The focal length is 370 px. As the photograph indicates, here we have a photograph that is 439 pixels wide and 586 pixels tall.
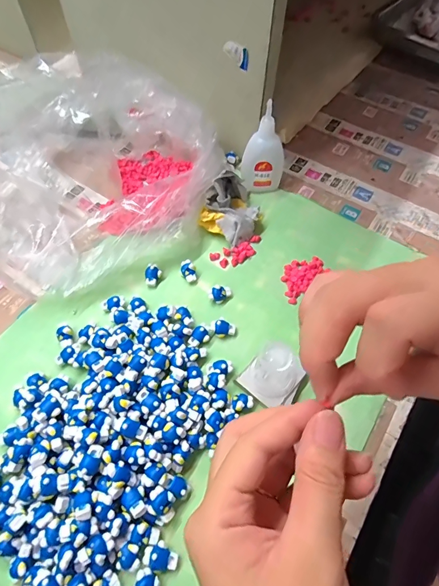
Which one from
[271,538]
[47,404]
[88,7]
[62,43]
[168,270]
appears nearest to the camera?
[271,538]

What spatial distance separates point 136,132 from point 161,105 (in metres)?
0.064

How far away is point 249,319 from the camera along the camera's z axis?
33.7cm

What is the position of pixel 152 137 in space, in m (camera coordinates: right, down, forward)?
(-0.078, -0.183, 0.430)

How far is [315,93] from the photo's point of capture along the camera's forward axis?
0.510 metres

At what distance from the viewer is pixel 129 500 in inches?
9.66

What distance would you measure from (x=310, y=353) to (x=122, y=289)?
0.234 meters

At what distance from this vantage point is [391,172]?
431 millimetres

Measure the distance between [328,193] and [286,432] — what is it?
318mm

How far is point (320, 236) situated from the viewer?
15.20 inches

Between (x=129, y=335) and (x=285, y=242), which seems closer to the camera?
(x=129, y=335)

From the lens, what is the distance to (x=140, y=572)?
0.763 ft

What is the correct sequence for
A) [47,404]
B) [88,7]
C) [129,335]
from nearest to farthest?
[47,404], [129,335], [88,7]

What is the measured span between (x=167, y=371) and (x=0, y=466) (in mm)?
134

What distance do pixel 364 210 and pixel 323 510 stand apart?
0.336 meters

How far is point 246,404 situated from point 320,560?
0.500 ft

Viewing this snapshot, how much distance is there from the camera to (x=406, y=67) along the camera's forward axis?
1.687ft

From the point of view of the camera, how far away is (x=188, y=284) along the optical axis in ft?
1.167

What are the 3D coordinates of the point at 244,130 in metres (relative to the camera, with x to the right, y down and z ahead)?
(0.028, -0.186, 0.420)

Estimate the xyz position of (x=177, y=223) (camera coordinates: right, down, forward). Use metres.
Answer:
(-0.040, -0.066, 0.348)

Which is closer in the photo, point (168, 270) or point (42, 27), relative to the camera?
point (168, 270)

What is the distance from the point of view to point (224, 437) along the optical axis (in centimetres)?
19.4

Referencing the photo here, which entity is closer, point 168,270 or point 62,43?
point 168,270
